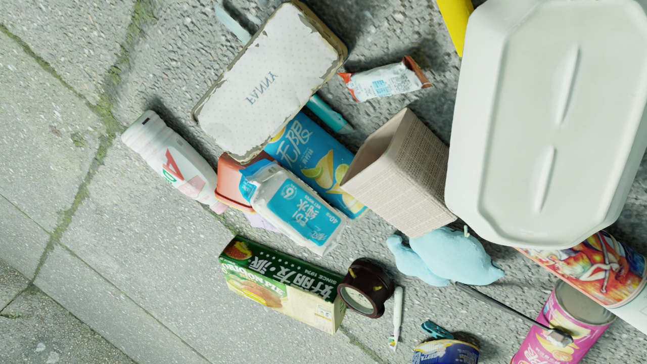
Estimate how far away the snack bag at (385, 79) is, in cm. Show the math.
Endpoints: (347, 88), (421, 70)
Real size: about 7.9 cm
Size in the image = sqrt((421 - 347)^2 + (88 - 70)^2) = 76 px
Focal length: about 460 px
Depth = focal length * real size / size in the image = 460 * 7.9 / 76 = 47.8 cm
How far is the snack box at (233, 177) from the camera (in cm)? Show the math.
Endpoints: (254, 157), (254, 212)
Real size: about 7.8 cm
Size in the image = 212 - 157 = 55 px
Depth = focal length * real size / size in the image = 460 * 7.8 / 55 = 65.2 cm
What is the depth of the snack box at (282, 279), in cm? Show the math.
Endpoints: (219, 255), (346, 309)
Real size: about 25.8 cm
Size in the image = sqrt((346 - 219)^2 + (309 - 255)^2) = 138 px
Depth = focal length * real size / size in the image = 460 * 25.8 / 138 = 86.0 cm
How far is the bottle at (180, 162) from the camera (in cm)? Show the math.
Endpoints: (134, 122), (227, 208)
Real size: about 20.4 cm
Size in the image = sqrt((227 - 134)^2 + (208 - 122)^2) = 127 px
Depth = focal length * real size / size in the image = 460 * 20.4 / 127 = 73.9 cm
